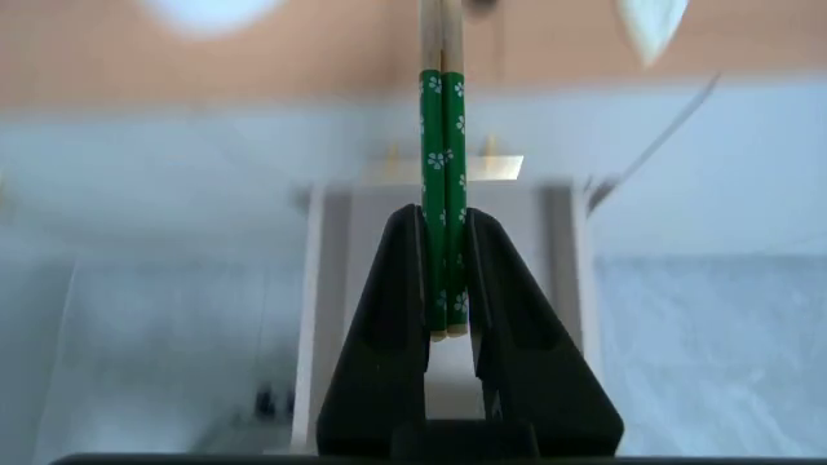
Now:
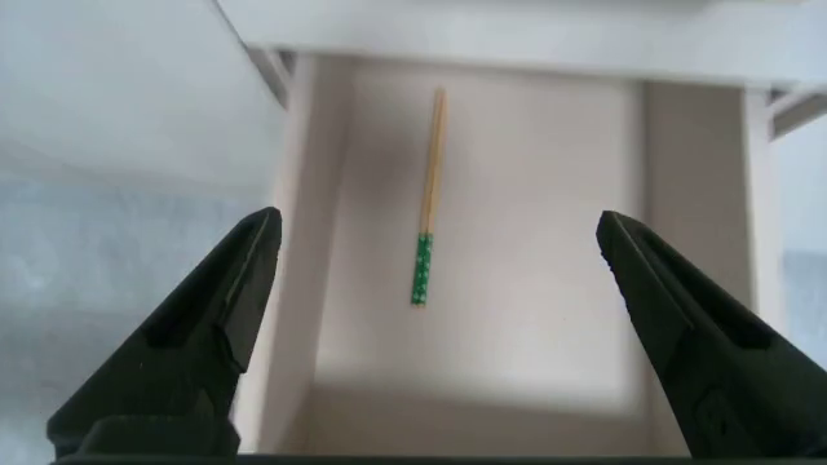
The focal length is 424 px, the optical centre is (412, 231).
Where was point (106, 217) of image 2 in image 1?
[186, 269]
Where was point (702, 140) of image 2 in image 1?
[566, 199]
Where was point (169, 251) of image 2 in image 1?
[234, 291]
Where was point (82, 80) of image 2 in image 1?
[200, 200]
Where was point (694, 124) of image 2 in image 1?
[563, 188]
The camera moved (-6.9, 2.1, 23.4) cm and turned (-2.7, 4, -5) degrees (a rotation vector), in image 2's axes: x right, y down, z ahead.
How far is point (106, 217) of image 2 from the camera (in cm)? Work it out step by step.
Match in image 1: (186, 269)
Lens distortion: small
Corrected for the turn = (186, 269) rotated by (2.7, -4, 5) degrees = (145, 228)
Shift in x = 145 - 106 = 39 px
Pixels from centre = 145 - 412 = -267 px
Depth = (focal length × move right - pixels from centre × move ahead) / shift = (424 × (-6.9) - (-267) × 23.4) / 39 = (-2925.6 - (-6247.8)) / 39 = 3322.2 / 39 = 85.2 cm
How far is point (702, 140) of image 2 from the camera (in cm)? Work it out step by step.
Match in image 1: (566, 199)
Lens distortion: small
Corrected for the turn = (566, 199) rotated by (2.7, -4, 5) degrees = (537, 192)
Shift in x = 537 - 702 = -165 px
Pixels from centre = 537 - 412 = 125 px
Depth = (focal length × move right - pixels from centre × move ahead) / shift = (424 × (-6.9) - 125 × 23.4) / (-165) = (-2925.6 - 2925) / (-165) = -5850.6 / (-165) = 35.5 cm
